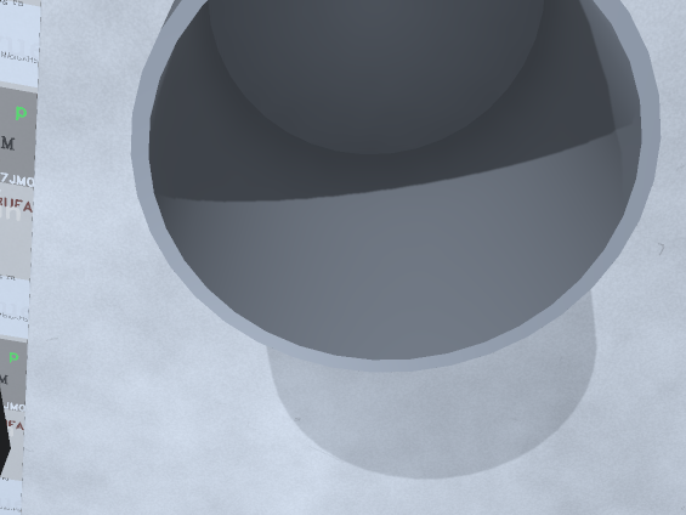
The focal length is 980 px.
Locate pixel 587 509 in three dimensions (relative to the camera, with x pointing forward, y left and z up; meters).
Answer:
(0.337, -0.083, -0.086)

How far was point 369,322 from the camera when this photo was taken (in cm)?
19.6

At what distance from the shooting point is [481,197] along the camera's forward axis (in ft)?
0.74

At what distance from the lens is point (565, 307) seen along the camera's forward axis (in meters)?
0.18

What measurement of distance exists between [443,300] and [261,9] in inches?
3.54

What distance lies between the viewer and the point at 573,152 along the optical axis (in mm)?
199

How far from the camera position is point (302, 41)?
24.4 cm

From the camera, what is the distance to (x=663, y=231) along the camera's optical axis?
0.913ft

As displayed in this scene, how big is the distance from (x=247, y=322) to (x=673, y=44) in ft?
0.45

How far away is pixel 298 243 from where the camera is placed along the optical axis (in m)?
0.21

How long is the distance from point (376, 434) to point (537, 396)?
0.172ft

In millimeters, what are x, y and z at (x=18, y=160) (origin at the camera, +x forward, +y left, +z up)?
(265, 89, 27)

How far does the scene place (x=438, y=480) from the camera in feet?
1.08
